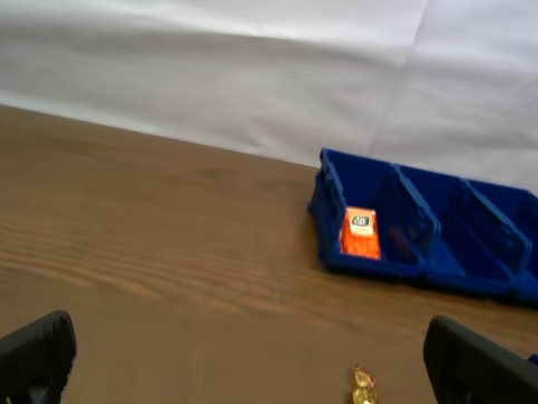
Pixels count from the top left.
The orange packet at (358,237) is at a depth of 0.387 meters.
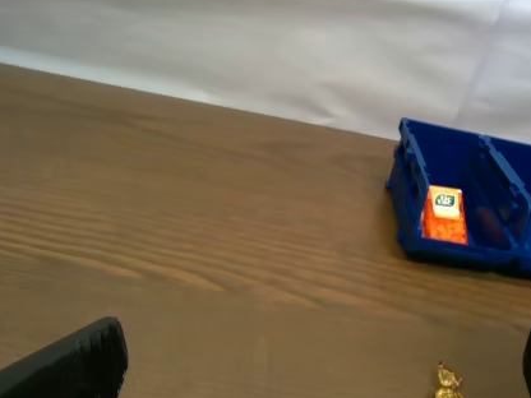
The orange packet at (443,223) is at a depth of 0.385 meters.
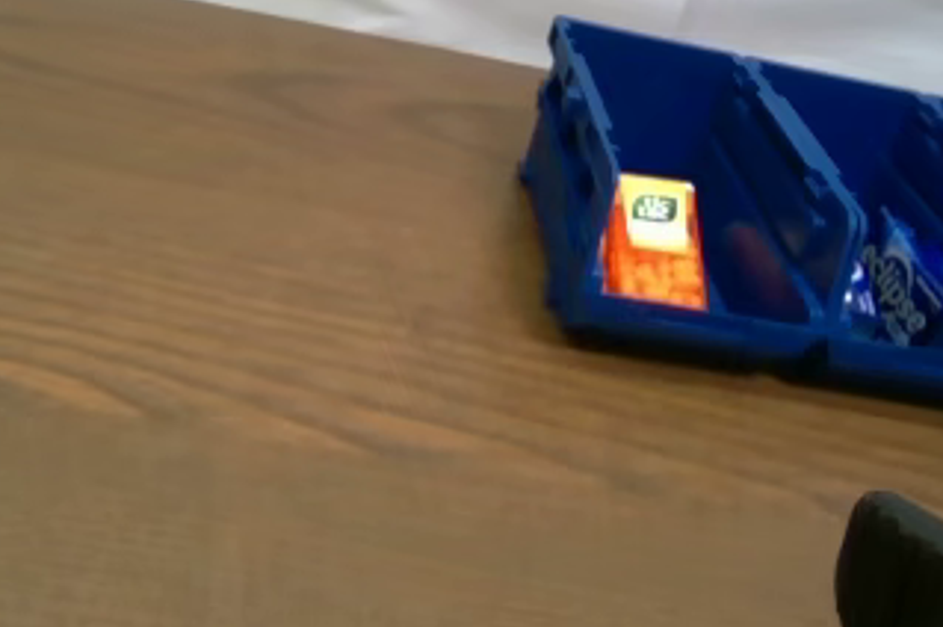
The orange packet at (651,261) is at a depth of 0.385 meters.
